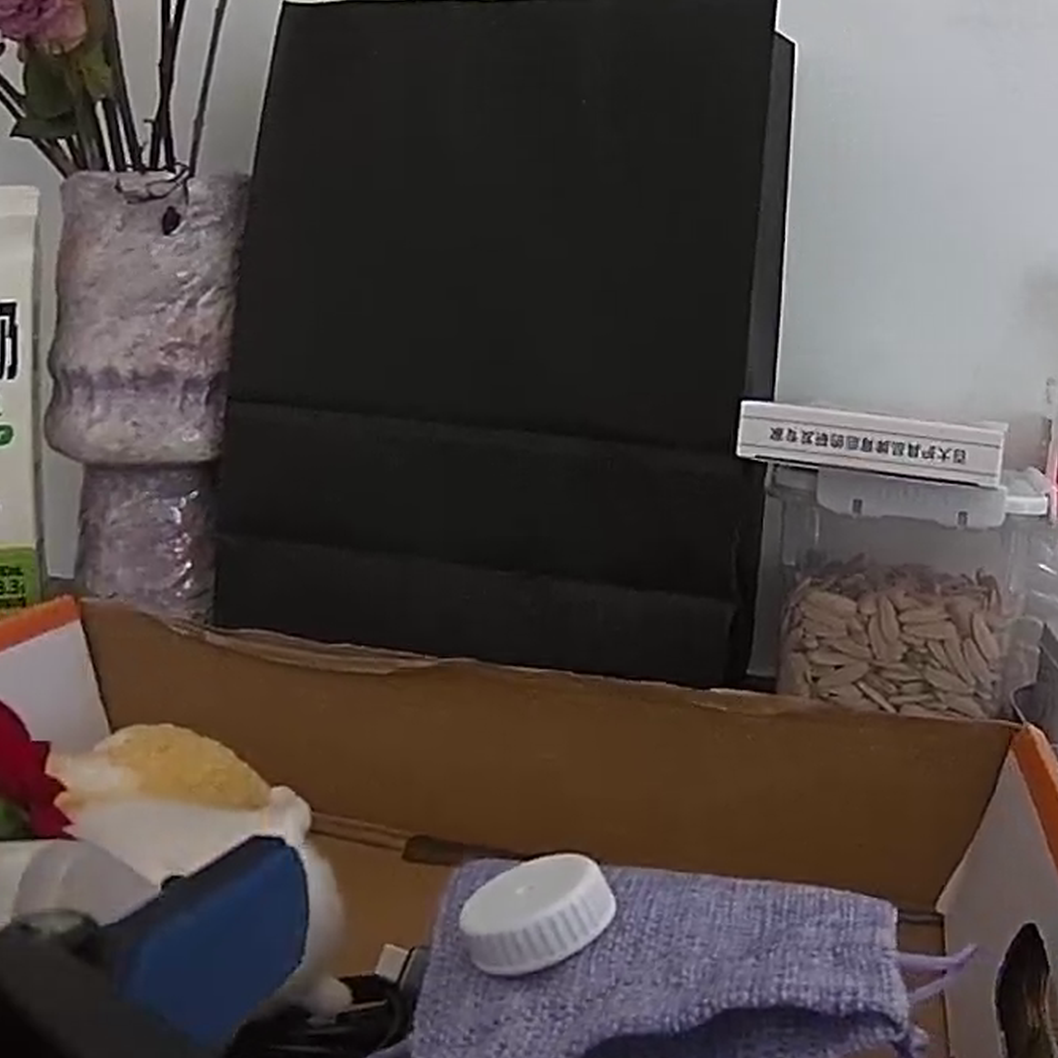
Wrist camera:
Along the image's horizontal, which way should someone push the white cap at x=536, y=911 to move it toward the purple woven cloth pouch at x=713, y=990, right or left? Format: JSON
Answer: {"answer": "right"}
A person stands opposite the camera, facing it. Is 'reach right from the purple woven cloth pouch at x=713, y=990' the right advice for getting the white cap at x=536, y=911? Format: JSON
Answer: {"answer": "yes"}
